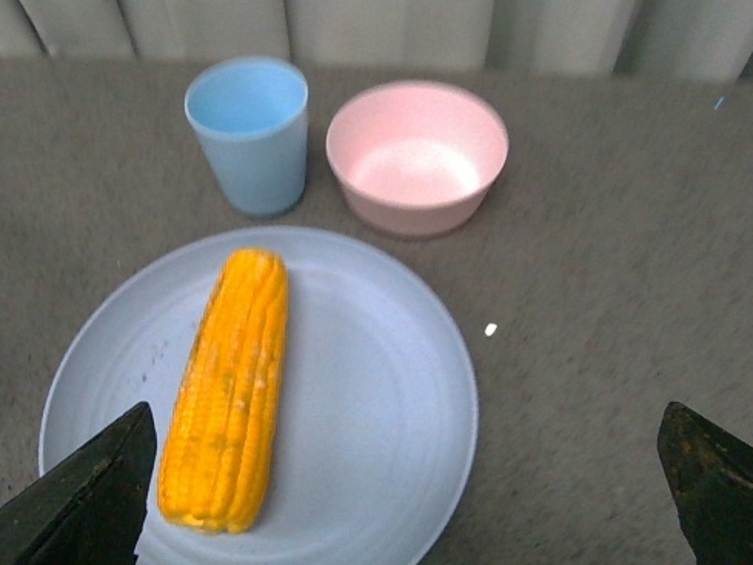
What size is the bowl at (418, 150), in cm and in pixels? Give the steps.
Physical size ≈ 11.7 cm
Edge pixels: (328, 158), (505, 158)
Size in pixels = 505 - 328 = 177 px
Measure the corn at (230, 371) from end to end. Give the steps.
Physical size ≈ 15.4 cm
Edge pixels: (204, 532), (251, 249)
Size in pixels = sqrt((251 - 204)^2 + (532 - 249)^2) = 287 px
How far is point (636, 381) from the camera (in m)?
0.346
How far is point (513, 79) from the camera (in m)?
0.517
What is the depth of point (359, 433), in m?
0.327
